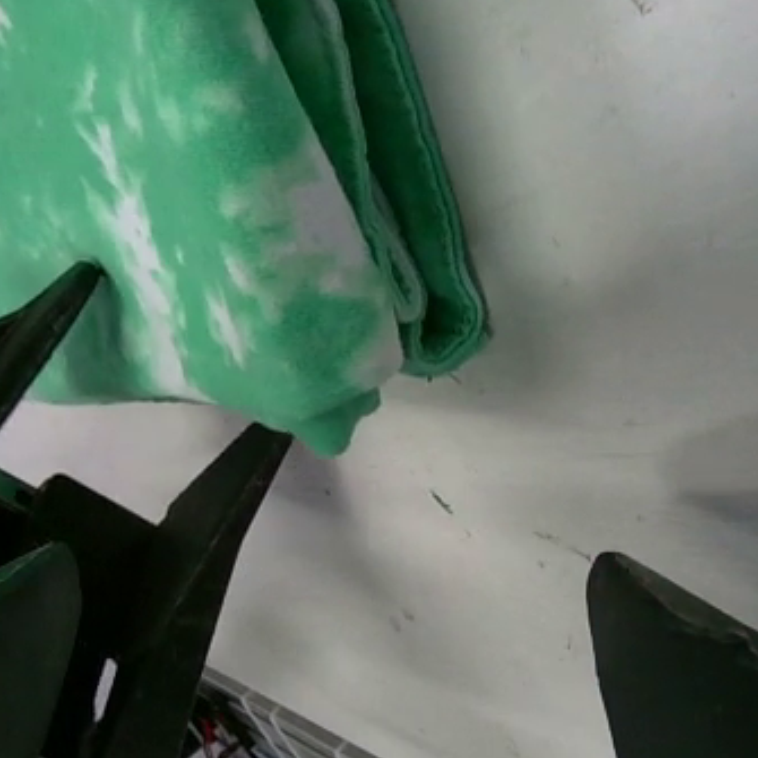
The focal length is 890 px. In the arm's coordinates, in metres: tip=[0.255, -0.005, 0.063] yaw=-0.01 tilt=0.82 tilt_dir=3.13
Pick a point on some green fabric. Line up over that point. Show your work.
Green fabric: at (179, 102)
Where the gripper would land: (540, 412)
Error right in the picture ≈ -0.047 m
Error up in the picture ≈ 0.060 m
Picture right, in the arm's axes = (cos(yaw), sin(yaw)) = (cos(-0.01), sin(-0.01)) = (1.000, -0.010)
Picture up, in the arm's axes = (-sin(yaw), cos(yaw)) = (0.010, 1.000)
Move = error right × picture right + error up × picture up = -0.047 × (1.000, -0.010) + 0.060 × (0.010, 1.000) = (-0.046, 0.060) m
New position = tip + move = (0.255, -0.005) + (-0.046, 0.060) = (0.209, 0.055) m
Length of the move = √((-0.046)² + 0.060²) = 0.076 m
Lined up before moving (within 0.02 m)? 0.076 ≥ 0.02, so no
